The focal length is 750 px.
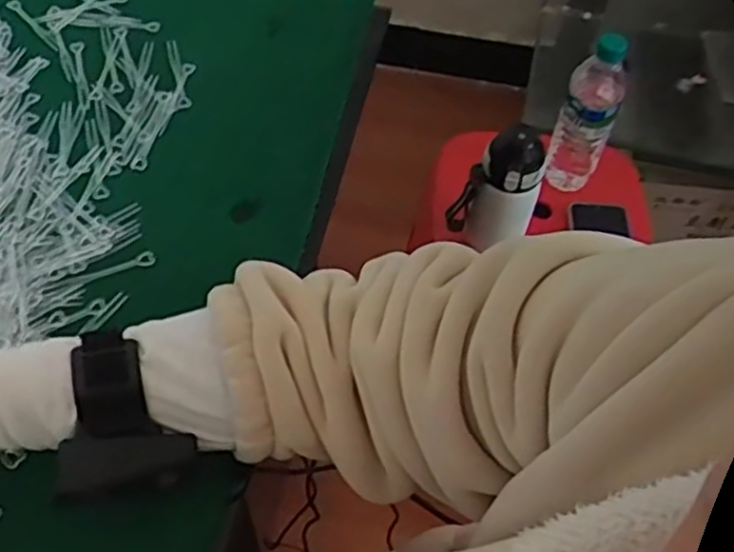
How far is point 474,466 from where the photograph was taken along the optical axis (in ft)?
1.21

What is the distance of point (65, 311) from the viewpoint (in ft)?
1.64

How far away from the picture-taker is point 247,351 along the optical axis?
0.41 m

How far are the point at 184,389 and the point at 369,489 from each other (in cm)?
11.8

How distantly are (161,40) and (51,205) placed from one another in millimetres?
200

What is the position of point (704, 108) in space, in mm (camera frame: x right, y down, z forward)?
(485, -241, 1079)

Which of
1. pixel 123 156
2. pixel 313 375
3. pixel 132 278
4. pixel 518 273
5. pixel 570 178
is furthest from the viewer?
pixel 570 178

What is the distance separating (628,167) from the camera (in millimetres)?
1285

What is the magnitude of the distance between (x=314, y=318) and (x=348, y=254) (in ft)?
3.77

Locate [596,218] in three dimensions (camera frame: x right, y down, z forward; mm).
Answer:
(289, -72, 945)

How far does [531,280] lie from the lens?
0.36m

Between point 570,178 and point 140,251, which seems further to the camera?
point 570,178

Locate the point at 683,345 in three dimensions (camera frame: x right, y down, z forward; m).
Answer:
(0.112, 0.025, 0.265)

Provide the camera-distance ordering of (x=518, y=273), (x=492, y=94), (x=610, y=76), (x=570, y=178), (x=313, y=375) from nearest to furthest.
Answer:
1. (x=518, y=273)
2. (x=313, y=375)
3. (x=610, y=76)
4. (x=570, y=178)
5. (x=492, y=94)

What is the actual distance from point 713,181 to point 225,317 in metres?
1.12

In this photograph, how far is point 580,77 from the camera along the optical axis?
0.88 metres

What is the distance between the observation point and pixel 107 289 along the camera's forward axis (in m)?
0.51

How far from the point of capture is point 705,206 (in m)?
1.35

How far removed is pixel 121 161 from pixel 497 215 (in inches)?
18.55

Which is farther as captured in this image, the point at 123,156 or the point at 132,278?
the point at 123,156

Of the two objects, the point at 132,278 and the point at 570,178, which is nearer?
the point at 132,278

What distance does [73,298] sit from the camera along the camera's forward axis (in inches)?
19.92

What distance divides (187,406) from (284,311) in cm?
7.4
